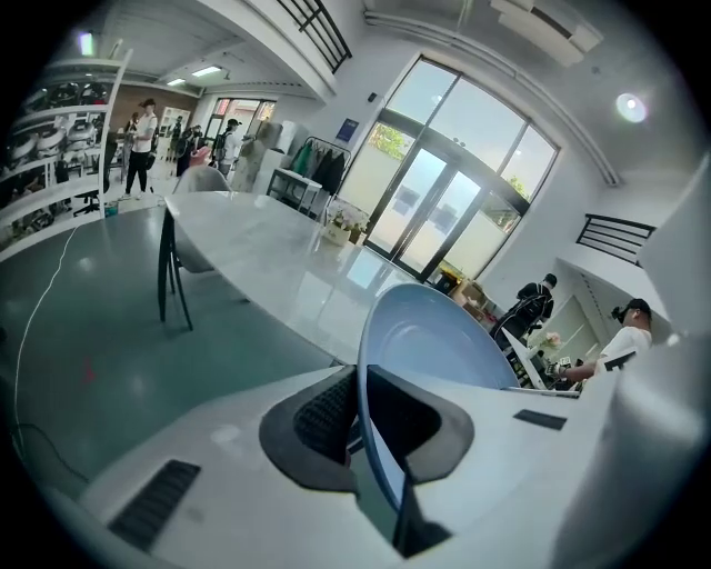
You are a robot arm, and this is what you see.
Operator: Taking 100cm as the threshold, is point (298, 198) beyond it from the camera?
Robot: yes
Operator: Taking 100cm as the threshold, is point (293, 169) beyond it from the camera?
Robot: yes
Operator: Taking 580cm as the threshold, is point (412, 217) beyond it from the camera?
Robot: no
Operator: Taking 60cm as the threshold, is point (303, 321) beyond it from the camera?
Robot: no
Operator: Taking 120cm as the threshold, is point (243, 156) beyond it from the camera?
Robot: yes
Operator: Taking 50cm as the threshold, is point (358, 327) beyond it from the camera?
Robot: no
